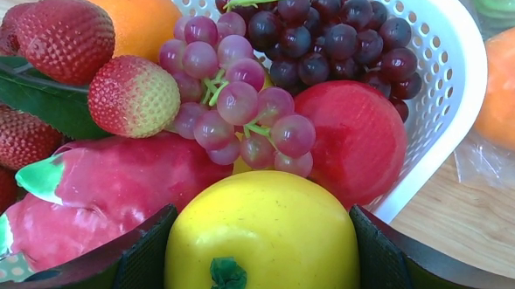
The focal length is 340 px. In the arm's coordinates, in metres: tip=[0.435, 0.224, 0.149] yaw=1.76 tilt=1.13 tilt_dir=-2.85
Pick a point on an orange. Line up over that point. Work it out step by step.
Orange: pixel (514, 120)
Where the gripper would land: (266, 218)
Gap right in the picture ≈ 0.142 m
Gap up in the picture ≈ 0.066 m
Picture right, in the arm's axes = (cos(yaw), sin(yaw)) = (cos(1.76), sin(1.76)) = (-0.188, 0.982)
Picture up, in the arm's axes = (-sin(yaw), cos(yaw)) = (-0.982, -0.188)
Move = gap right · picture right + gap up · picture up = 0.142 · (-0.188, 0.982) + 0.066 · (-0.982, -0.188) = (-0.092, 0.127) m
New position = tip + move = (0.435, 0.224) + (-0.092, 0.127) = (0.343, 0.351) m
Distance to move = √((-0.092)² + 0.127²) = 0.157 m
Lined up before moving (within 0.02 m)? 0.157 ≥ 0.02, so no
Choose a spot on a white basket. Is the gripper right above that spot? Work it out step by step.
White basket: pixel (446, 43)
Where the gripper would land: (266, 218)
Gap right in the picture ≈ 0.099 m
Gap up in the picture ≈ 0.107 m
Picture right, in the arm's axes = (cos(yaw), sin(yaw)) = (cos(1.76), sin(1.76)) = (-0.188, 0.982)
Picture up, in the arm's axes = (-sin(yaw), cos(yaw)) = (-0.982, -0.188)
Move = gap right · picture right + gap up · picture up = 0.099 · (-0.188, 0.982) + 0.107 · (-0.982, -0.188) = (-0.124, 0.077) m
New position = tip + move = (0.435, 0.224) + (-0.124, 0.077) = (0.311, 0.301) m
Distance to move = √((-0.124)² + 0.077²) = 0.146 m
Lined up (within 0.02 m)? 0.146 ≥ 0.02, so no
